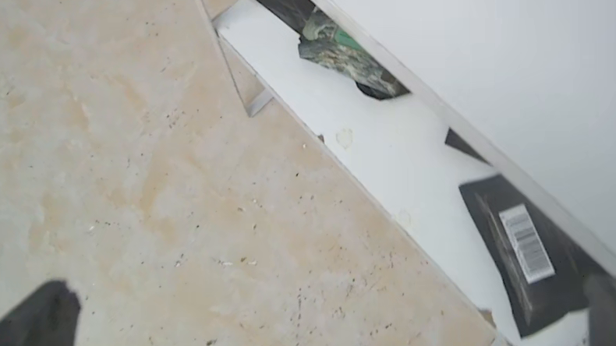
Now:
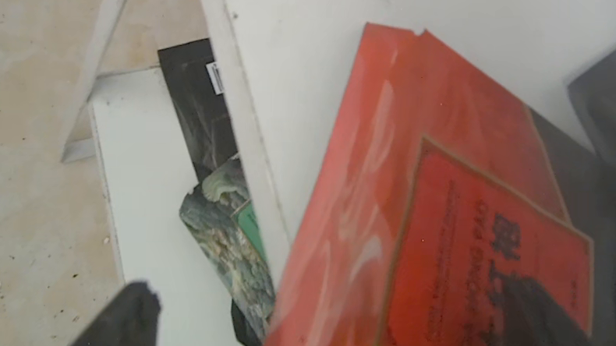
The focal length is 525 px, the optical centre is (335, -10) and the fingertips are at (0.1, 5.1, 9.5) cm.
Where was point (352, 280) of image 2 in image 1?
out of view
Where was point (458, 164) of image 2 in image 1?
out of view
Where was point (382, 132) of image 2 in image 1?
out of view
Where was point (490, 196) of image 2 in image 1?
out of view
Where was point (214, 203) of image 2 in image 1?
[315, 39]
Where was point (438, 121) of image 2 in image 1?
out of view
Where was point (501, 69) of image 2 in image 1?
out of view
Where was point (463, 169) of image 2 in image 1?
out of view
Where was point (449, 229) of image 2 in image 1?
out of view
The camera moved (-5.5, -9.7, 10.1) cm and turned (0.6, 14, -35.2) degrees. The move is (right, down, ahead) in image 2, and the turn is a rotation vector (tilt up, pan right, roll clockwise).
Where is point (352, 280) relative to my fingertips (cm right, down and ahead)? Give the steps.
Same point in image 1: out of view, so can't triangulate
Depth ≈ 8.9 cm
Right of the camera ≈ 0.3 cm
Down from the camera ≈ 4.6 cm
Offset = (right, down, depth) - fingertips = (0.3, 4.6, 8.9) - (0.1, 5.1, 9.5) = (0.2, -0.5, -0.6) cm
If I closed now, would that point be between the fingertips? yes
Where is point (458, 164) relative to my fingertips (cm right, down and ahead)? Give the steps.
Same point in image 1: out of view, so can't triangulate
Depth ≈ 10.8 cm
Right of the camera ≈ 2.5 cm
Down from the camera ≈ 3.3 cm
Offset = (right, down, depth) - fingertips = (2.5, 3.3, 10.8) - (0.1, 5.1, 9.5) = (2.4, -1.8, 1.3) cm
If I closed now, would that point be between the fingertips? no
